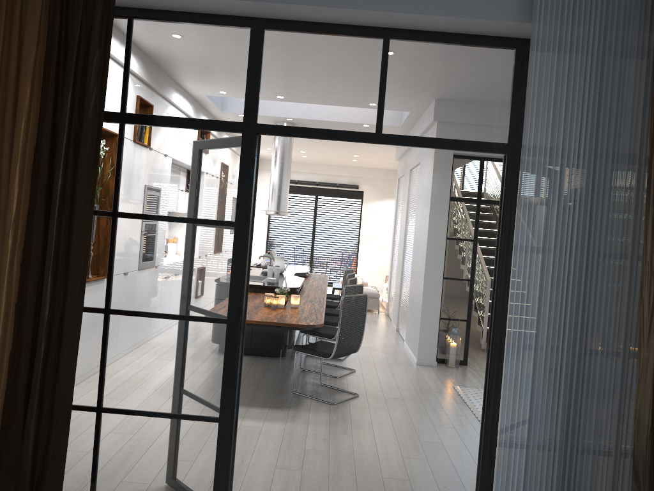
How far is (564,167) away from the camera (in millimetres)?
2693

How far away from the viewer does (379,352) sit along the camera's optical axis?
25.2ft

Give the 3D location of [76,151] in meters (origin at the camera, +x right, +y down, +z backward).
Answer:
(-1.18, -0.37, -2.67)

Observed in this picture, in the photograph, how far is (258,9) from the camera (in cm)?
285

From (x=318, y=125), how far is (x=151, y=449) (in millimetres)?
1922

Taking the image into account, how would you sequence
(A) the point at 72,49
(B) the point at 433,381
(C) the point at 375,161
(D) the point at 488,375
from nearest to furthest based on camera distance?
(A) the point at 72,49, (D) the point at 488,375, (B) the point at 433,381, (C) the point at 375,161

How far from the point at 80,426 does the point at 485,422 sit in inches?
84.0

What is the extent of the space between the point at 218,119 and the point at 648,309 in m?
2.28

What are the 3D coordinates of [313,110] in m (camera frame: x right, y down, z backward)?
(-0.07, -0.63, -2.98)

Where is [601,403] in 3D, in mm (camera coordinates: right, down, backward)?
(1303, 821, -2690)

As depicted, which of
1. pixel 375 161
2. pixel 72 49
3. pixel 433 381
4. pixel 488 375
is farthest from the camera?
pixel 375 161

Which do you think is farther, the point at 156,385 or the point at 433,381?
the point at 433,381

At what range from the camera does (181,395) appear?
299cm

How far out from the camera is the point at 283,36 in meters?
2.98

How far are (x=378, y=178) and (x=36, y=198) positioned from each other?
13.2m

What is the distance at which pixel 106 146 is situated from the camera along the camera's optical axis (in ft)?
9.81

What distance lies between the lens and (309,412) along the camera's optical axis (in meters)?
4.99

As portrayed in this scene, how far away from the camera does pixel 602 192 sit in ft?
8.85

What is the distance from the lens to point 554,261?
107 inches

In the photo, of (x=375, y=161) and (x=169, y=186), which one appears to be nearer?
(x=169, y=186)

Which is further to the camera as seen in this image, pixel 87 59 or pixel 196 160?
pixel 196 160

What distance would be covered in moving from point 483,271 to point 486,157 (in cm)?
211

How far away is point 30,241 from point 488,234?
9.69 meters
